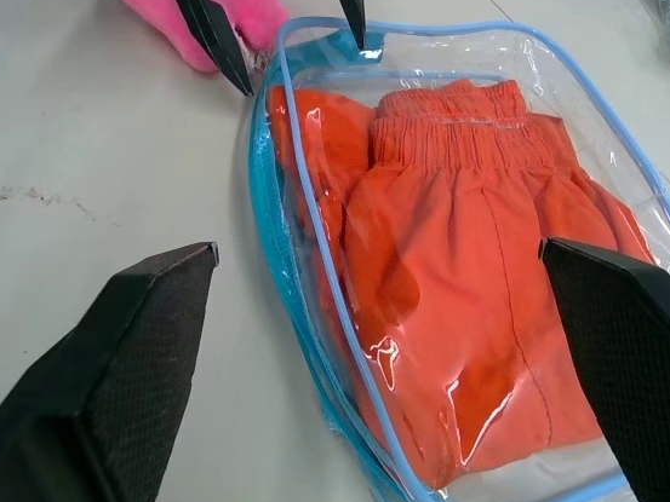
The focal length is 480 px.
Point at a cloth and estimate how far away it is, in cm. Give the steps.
Location: (442, 185)
Edge pixels: (438, 90), (552, 447)
Span in pixels = √((552 − 438)² + (447 − 90)²) = 375 px
Real span ≈ 18.6 cm
Depth = focal length × real span / span in pixels = 480 × 18.6 / 375 = 23.8 cm
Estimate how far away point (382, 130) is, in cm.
24.1
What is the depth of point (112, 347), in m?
0.061
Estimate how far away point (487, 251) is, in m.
0.208
